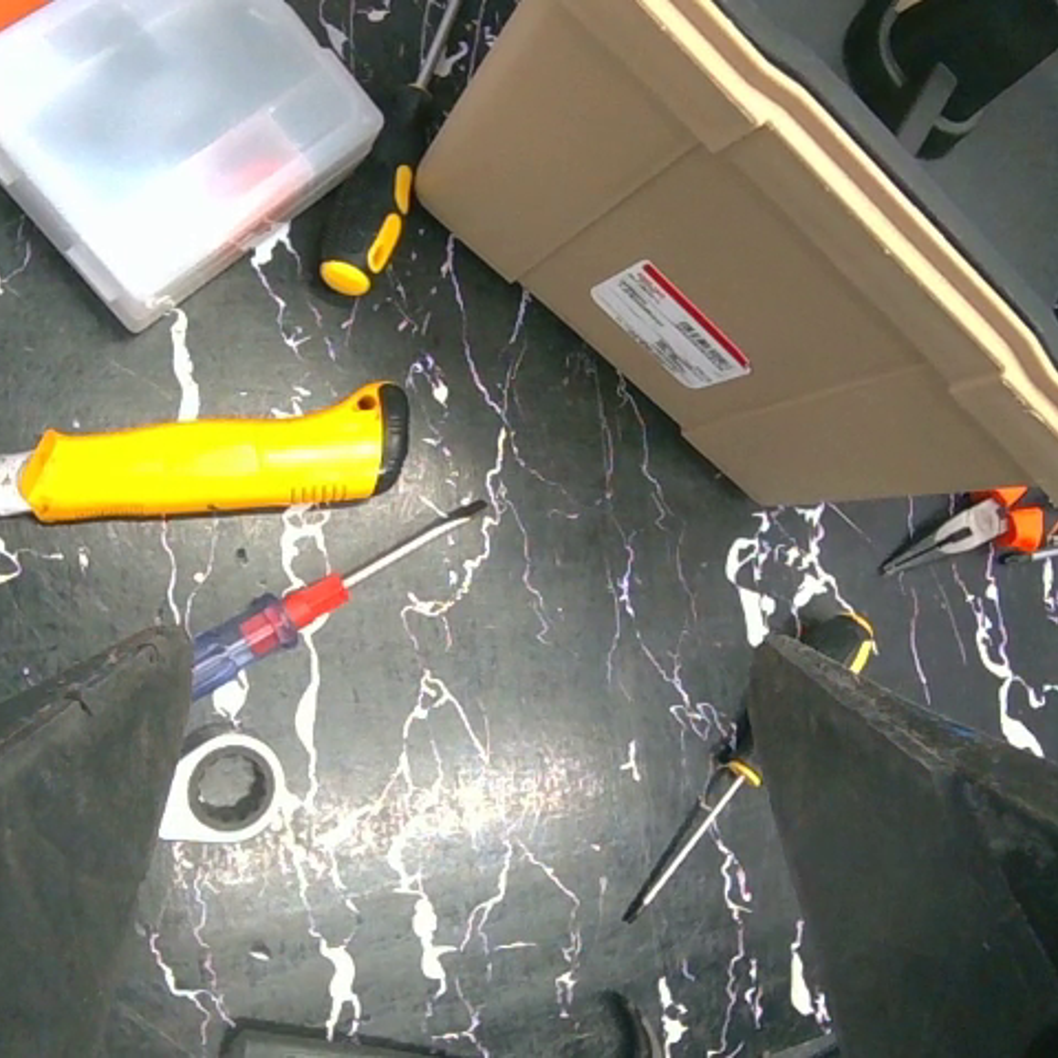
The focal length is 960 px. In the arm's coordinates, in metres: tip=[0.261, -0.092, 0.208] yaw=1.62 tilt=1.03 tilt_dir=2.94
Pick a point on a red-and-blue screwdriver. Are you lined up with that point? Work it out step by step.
Red-and-blue screwdriver: pixel (261, 633)
Where the gripper would land if lowered straight down: (258, 641)
Offset right in the image: about 0.001 m
Offset up in the image: about 0.003 m
Image right, in the arm's axes = (cos(yaw), sin(yaw)) = (cos(1.62), sin(1.62)) = (-0.049, 0.999)
Image up, in the arm's axes = (-sin(yaw), cos(yaw)) = (-0.999, -0.049)
Move = offset right * image right + offset up * image up = 0.001 * (-0.049, 0.999) + 0.003 * (-0.999, -0.049) = (-0.003, 0.001) m
Target = tip + move = (0.261, -0.092) + (-0.003, 0.001) = (0.258, -0.091) m
Distance to move = sqrt((-0.003)^2 + 0.001^2) = 0.003 m
Lined up (within 0.02 m)? 0.003 < 0.02, so yes
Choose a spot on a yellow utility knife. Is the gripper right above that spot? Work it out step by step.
Yellow utility knife: pixel (214, 463)
Where the gripper would land if lowered straight down: (258, 641)
Offset right in the image: about -0.016 m
Offset up in the image: about 0.057 m
Image right, in the arm's axes = (cos(yaw), sin(yaw)) = (cos(1.62), sin(1.62)) = (-0.049, 0.999)
Image up, in the arm's axes = (-sin(yaw), cos(yaw)) = (-0.999, -0.049)
Move = offset right * image right + offset up * image up = -0.016 * (-0.049, 0.999) + 0.057 * (-0.999, -0.049) = (-0.056, -0.019) m
Target = tip + move = (0.261, -0.092) + (-0.056, -0.019) = (0.205, -0.111) m
Distance to move = sqrt((-0.056)^2 + (-0.019)^2) = 0.059 m
Lined up (within 0.02 m)? 0.059 >= 0.02, so no
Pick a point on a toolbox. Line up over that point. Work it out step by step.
Toolbox: pixel (968, 320)
Where the gripper would land if lowered straight down: (258, 641)
Offset right in the image: about 0.138 m
Offset up in the image: about 0.078 m
Image right, in the arm's axes = (cos(yaw), sin(yaw)) = (cos(1.62), sin(1.62)) = (-0.049, 0.999)
Image up, in the arm's axes = (-sin(yaw), cos(yaw)) = (-0.999, -0.049)
Move = offset right * image right + offset up * image up = 0.138 * (-0.049, 0.999) + 0.078 * (-0.999, -0.049) = (-0.085, 0.134) m
Target = tip + move = (0.261, -0.092) + (-0.085, 0.134) = (0.176, 0.042) m
Distance to move = sqrt((-0.085)^2 + 0.134^2) = 0.159 m
Lined up before moving (within 0.02 m)? 0.159 >= 0.02, so no
